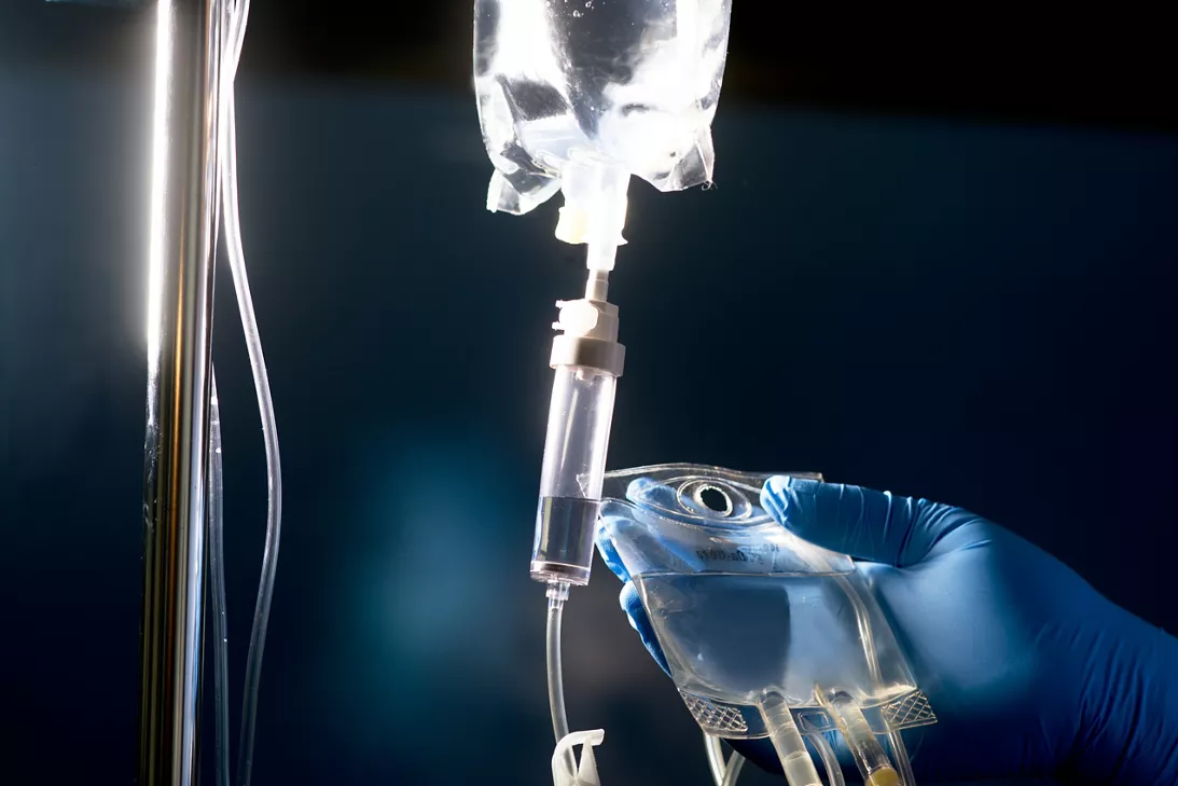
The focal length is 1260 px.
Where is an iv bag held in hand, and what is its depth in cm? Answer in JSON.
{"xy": [752, 606], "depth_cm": 40.2}
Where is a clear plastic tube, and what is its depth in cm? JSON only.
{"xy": [789, 747], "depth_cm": 37.0}
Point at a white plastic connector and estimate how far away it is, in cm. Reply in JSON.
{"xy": [594, 210], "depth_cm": 39.3}
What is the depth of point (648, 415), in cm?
56.8
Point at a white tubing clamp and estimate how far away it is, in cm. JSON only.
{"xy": [577, 776], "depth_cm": 35.4}
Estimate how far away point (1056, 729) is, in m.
0.454
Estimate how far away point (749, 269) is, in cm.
58.3
